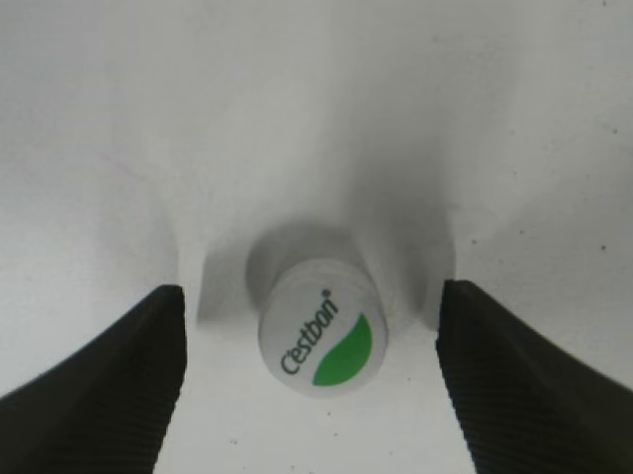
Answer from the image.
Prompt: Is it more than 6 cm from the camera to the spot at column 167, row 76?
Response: Yes

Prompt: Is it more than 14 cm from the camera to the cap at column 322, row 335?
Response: No

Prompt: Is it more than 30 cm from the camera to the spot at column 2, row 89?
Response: No

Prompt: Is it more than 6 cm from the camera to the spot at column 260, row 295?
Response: Yes

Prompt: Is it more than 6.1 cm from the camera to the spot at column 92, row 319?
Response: Yes

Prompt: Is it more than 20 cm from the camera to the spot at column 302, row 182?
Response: No

